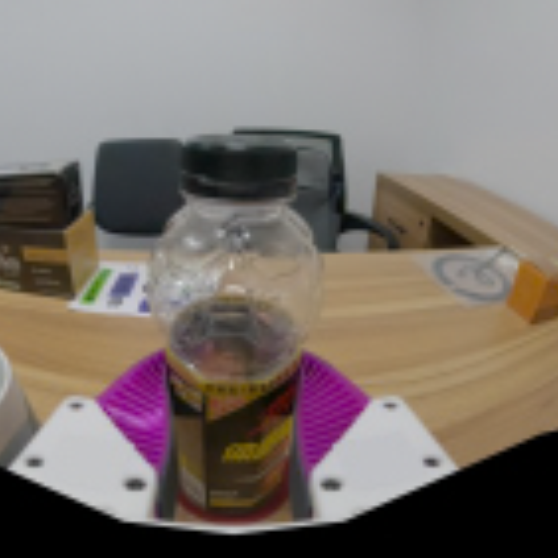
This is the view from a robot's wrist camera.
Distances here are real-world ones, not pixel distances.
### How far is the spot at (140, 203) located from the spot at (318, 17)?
about 121.3 cm

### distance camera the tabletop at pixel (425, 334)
about 40.0 cm

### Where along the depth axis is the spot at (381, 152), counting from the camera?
about 167.3 cm

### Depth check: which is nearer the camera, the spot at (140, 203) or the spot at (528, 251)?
the spot at (528, 251)

